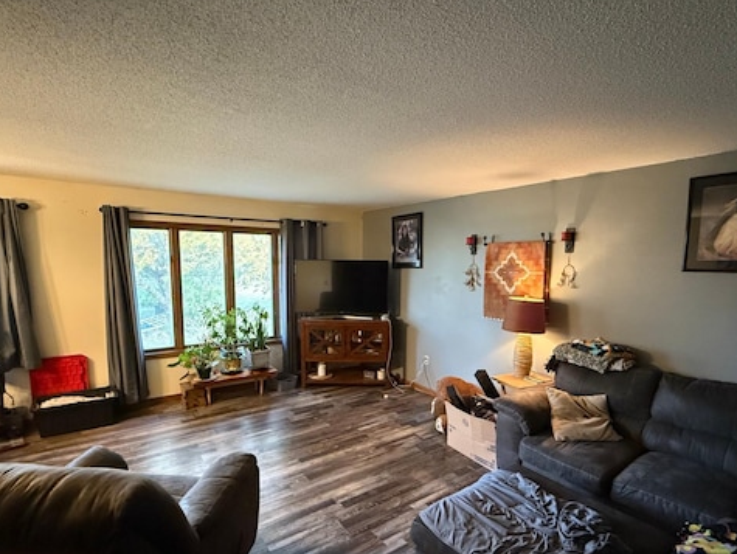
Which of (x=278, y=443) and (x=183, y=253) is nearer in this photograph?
(x=278, y=443)

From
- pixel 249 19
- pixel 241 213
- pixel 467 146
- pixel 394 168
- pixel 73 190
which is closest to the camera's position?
pixel 249 19

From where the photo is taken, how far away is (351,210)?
18.0 ft

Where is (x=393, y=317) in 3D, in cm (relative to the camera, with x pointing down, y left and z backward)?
(56, -34, -508)

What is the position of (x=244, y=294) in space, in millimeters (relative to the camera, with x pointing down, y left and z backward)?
(237, 1514, -4857)

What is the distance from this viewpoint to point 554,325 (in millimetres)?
3245

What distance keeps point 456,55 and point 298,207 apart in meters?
3.88

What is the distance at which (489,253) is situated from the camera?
378 cm

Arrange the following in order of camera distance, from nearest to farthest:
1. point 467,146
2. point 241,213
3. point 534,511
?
1. point 534,511
2. point 467,146
3. point 241,213

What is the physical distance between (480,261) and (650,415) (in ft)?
6.56

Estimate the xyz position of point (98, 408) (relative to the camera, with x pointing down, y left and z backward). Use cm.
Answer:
(124, 248, -363)

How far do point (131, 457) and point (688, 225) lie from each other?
438cm

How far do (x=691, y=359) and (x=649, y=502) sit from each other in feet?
3.76

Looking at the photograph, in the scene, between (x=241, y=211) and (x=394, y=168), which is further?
(x=241, y=211)

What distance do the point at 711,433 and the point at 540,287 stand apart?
1.54 meters

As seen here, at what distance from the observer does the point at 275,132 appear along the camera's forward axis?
7.34ft

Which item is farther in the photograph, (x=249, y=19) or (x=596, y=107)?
(x=596, y=107)

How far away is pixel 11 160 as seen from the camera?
3.00m

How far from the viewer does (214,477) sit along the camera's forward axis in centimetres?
163

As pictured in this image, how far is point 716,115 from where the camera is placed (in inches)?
70.0

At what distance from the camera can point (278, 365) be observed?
5.06 meters

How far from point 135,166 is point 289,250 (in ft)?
6.64

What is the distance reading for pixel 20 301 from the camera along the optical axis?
3.53m
